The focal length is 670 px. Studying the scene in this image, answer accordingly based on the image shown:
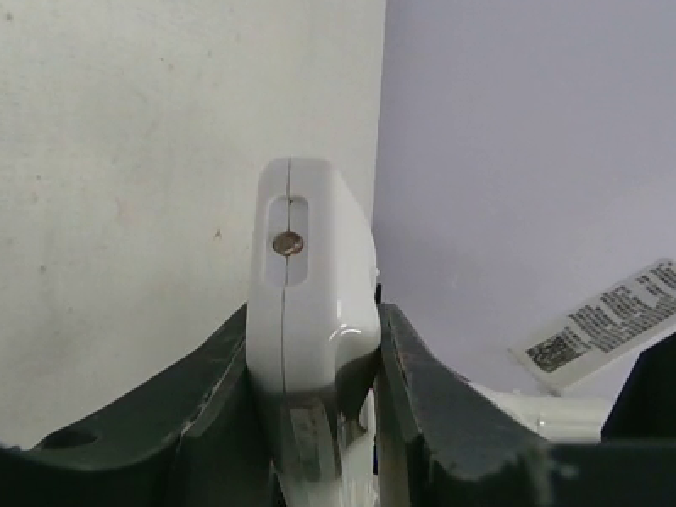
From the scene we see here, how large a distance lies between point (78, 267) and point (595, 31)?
0.661 metres

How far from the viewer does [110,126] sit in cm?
27.8

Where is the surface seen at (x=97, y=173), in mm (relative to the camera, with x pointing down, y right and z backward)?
(-33, -98, -272)

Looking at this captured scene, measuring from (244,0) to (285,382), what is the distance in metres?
0.336

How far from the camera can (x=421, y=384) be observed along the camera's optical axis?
0.312 feet

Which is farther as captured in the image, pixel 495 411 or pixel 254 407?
pixel 254 407

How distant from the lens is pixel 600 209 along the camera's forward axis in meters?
0.760

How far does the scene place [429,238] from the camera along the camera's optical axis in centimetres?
81.4

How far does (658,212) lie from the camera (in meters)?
0.744

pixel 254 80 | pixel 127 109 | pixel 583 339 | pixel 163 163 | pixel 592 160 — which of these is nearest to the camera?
pixel 583 339

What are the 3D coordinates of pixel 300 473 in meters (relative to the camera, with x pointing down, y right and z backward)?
(0.042, -0.007, -0.129)

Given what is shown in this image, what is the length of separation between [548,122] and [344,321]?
0.717 metres

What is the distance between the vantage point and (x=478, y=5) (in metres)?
0.763

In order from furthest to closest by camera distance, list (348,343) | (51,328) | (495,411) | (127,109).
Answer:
(127,109)
(51,328)
(348,343)
(495,411)

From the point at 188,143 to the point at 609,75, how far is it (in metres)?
0.566

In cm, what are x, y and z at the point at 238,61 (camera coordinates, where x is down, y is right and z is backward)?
(-11.3, -5.9, -39.2)

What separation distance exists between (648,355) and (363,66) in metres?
0.529

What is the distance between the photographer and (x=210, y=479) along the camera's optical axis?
7.9 centimetres

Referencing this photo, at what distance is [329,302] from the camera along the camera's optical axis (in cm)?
10.5

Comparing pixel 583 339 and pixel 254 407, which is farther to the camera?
pixel 583 339

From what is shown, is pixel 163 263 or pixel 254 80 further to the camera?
pixel 254 80

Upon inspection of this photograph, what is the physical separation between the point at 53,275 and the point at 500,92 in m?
0.627

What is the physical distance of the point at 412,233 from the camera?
32.22 inches
